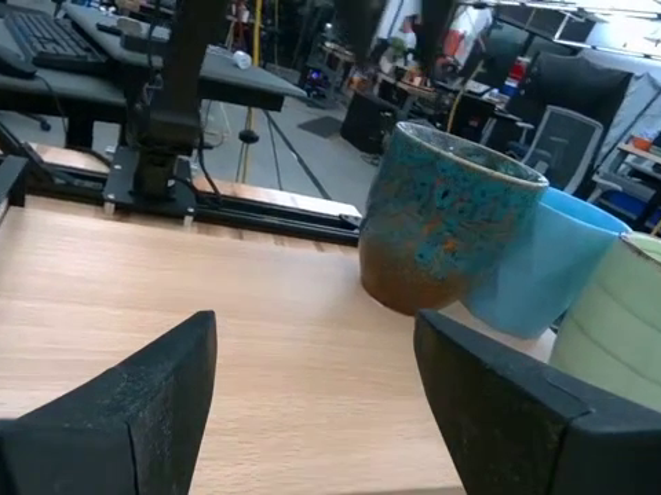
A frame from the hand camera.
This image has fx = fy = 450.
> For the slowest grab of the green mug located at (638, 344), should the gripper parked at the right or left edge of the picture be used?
Left
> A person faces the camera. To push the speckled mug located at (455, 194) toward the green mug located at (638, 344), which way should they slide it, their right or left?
Left
